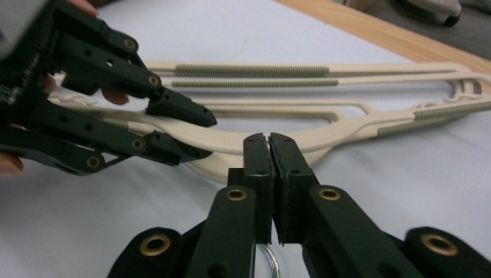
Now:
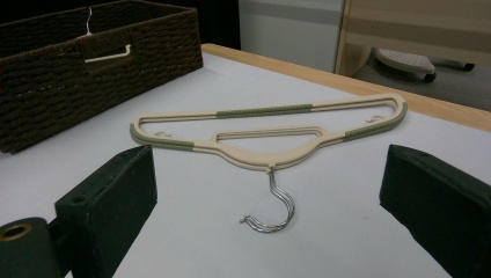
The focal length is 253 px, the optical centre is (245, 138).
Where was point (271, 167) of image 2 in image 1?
hidden
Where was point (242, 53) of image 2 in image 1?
out of view
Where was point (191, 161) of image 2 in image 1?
hidden
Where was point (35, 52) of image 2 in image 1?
out of view
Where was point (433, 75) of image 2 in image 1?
[456, 19]
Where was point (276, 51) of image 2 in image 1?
out of view
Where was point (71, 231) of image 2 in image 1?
on the gripper
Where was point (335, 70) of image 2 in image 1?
[345, 1]
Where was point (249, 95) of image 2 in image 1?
[231, 38]
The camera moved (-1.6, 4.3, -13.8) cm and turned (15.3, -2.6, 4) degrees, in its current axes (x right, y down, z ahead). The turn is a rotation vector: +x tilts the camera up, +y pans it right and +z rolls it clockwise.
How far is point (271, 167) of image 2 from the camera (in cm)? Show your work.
Same point in image 1: hidden, so can't triangulate
Depth by eye: about 29.9 cm
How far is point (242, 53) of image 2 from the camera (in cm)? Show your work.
Same point in image 1: out of view, so can't triangulate
Depth by eye: about 65.6 cm
